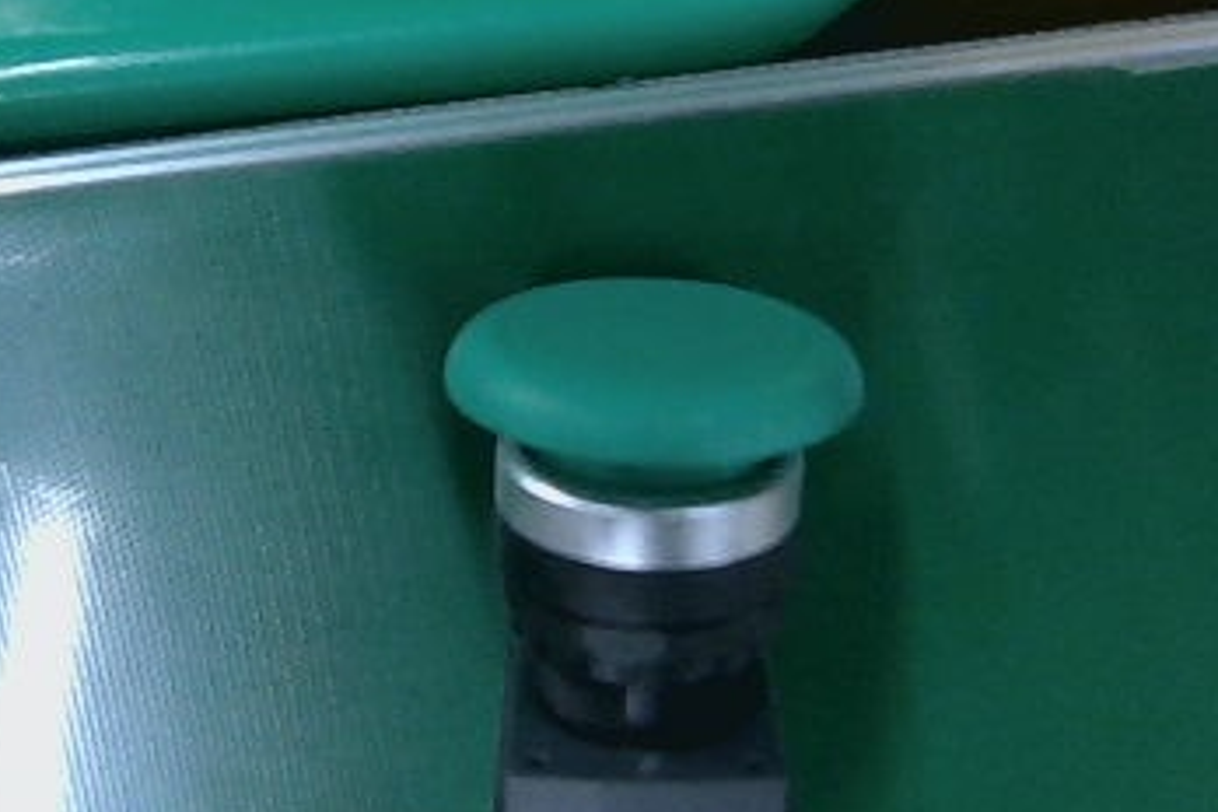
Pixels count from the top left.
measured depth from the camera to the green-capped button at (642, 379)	15.8 cm.
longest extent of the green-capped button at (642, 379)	4.2 cm.
